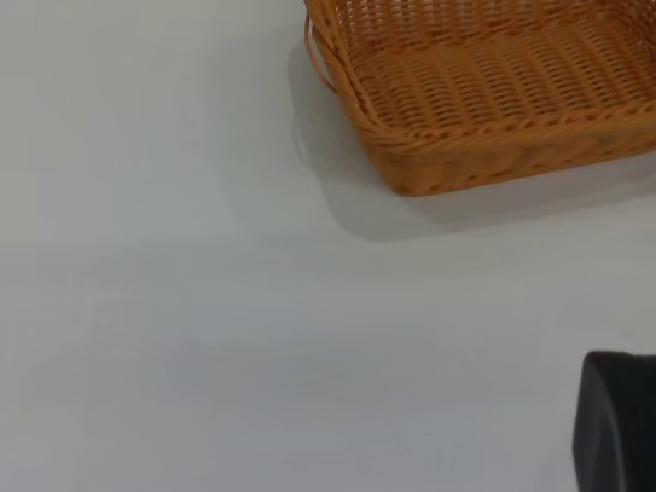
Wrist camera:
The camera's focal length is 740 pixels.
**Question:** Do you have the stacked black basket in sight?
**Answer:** No

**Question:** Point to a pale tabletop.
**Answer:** [141, 279]

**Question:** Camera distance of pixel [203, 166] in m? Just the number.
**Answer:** 0.511

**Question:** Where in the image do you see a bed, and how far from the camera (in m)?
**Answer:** Not in frame

